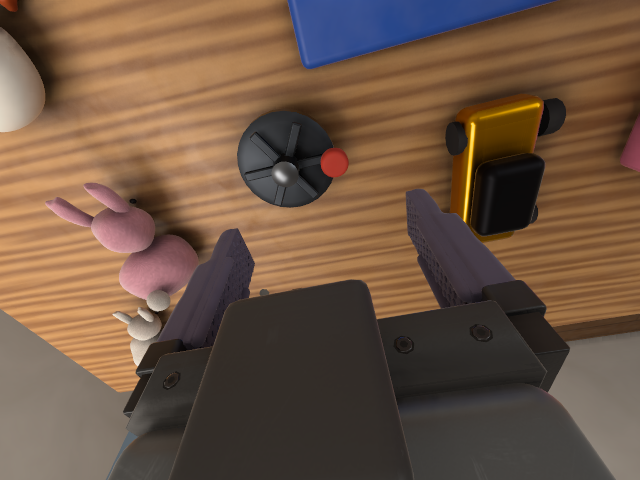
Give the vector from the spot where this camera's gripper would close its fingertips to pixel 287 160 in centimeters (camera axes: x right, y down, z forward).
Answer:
(-3.5, -7.5, 11.5)

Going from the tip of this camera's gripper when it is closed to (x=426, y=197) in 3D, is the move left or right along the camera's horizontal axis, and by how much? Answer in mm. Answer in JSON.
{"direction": "right", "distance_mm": 50}

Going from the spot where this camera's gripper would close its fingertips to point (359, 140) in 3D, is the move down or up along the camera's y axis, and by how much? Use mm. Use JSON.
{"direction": "up", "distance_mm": 111}

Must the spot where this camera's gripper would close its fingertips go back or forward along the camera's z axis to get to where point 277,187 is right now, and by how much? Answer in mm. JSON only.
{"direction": "forward", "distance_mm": 148}

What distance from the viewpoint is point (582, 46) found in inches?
10.65

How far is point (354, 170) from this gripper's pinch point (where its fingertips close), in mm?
203

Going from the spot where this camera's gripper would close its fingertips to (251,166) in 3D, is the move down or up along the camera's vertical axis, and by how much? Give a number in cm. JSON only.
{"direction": "up", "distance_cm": 7.5}

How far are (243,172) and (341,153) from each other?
115 mm

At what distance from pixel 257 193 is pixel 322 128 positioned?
105 millimetres

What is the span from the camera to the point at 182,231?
15.21 inches

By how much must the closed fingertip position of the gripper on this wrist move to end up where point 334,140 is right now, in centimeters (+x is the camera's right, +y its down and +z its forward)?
(1.5, -11.1, 16.0)

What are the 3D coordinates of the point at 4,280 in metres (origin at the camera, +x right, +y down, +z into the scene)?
(-0.504, 0.065, 0.432)

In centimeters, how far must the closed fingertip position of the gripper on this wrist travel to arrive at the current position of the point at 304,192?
16.9

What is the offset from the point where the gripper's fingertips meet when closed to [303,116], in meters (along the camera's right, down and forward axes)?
(-0.019, -0.119, 0.115)

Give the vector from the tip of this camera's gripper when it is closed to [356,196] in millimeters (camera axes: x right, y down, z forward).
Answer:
(46, -52, 203)

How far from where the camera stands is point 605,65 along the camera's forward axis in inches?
11.04

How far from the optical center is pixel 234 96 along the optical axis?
0.946 feet

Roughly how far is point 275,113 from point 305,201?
0.333 ft

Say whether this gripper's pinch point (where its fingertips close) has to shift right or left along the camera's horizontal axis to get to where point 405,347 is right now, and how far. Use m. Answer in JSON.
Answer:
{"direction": "right", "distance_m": 0.018}

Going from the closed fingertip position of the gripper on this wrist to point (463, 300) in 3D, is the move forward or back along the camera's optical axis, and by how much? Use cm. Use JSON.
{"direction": "back", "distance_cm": 7.1}
